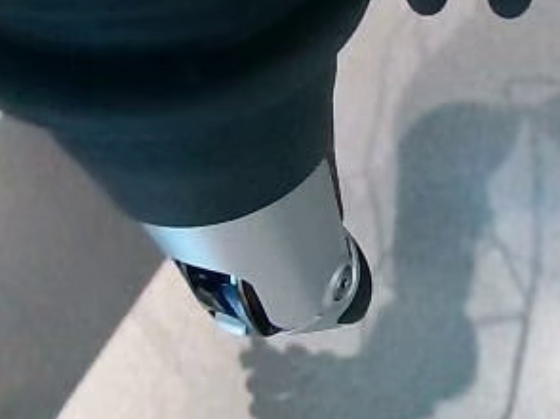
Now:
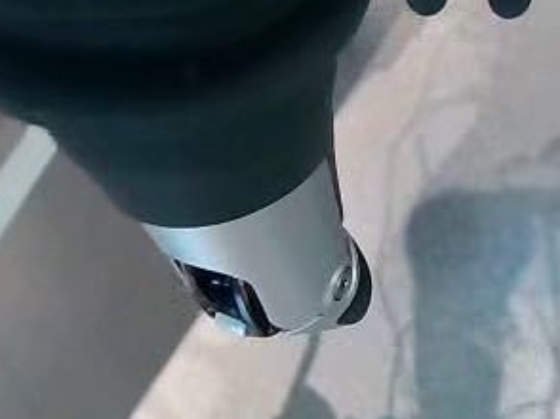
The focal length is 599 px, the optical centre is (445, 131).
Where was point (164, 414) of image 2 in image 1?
[152, 321]
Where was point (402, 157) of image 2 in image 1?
[386, 84]
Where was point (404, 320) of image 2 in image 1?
[383, 242]
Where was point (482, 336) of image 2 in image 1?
[457, 258]
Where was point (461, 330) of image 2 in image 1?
[437, 252]
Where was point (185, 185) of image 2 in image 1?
on the gripper
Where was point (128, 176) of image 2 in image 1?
on the gripper
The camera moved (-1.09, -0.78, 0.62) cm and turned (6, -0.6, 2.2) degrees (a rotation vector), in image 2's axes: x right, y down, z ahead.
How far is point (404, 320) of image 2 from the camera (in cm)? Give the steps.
Same point in image 1: (383, 242)
Lens distortion: small
With the camera's turn undone = (383, 242) rotated by (-6, 0.6, -2.2) degrees = (393, 311)
Parallax in x = 393 − 404 = -11 px
Pixels from centre = 393 − 445 = -52 px
Depth = (focal length × move right − pixels from centre × move ahead) / parallax = (599 × (-1.09) − (-52) × 0.62) / (-11) = (-652.91 − (-32.24)) / (-11) = -620.67 / (-11) = 56.4 cm
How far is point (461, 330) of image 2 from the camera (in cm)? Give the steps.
Same point in image 1: (437, 252)
Lens distortion: small
With the camera's turn undone = (437, 252) rotated by (-6, 0.6, -2.2) degrees = (449, 319)
Parallax in x = 449 − 461 = -12 px
Pixels from centre = 449 − 445 = 4 px
Depth = (focal length × move right − pixels from centre × move ahead) / parallax = (599 × (-1.09) − 4 × 0.62) / (-12) = (-652.91 − 2.48) / (-12) = -655.39 / (-12) = 54.6 cm
